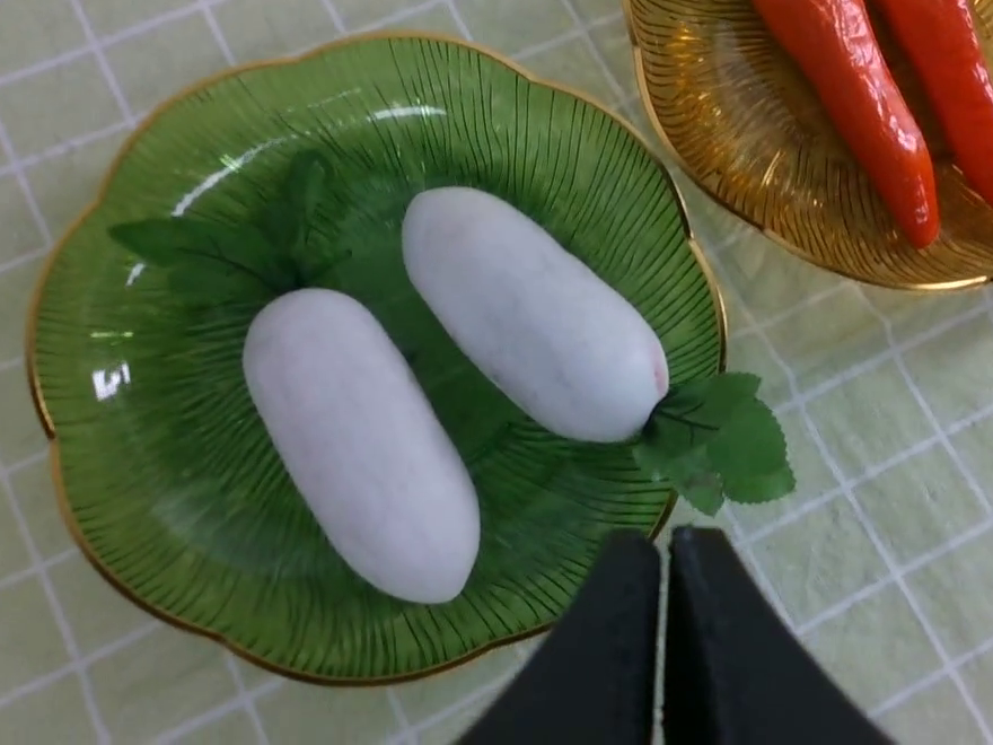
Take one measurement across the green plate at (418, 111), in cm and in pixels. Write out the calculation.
Real size: about 24.2 cm
Edge pixels: (80, 219), (673, 500)
Apparent size = sqrt((673 - 80)^2 + (500 - 219)^2) = 656 px
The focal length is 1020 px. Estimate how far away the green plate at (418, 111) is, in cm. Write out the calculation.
Distance from the camera = focal length * real size / apparent size = 1020 * 24.2 / 656 = 37.6 cm
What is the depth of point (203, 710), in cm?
37.1
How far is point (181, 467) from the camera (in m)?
0.39
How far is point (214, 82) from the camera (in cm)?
39.3
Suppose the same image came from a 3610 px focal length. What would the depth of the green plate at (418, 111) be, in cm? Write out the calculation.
Distance from the camera = focal length * real size / apparent size = 3610 * 24.2 / 656 = 133.2 cm
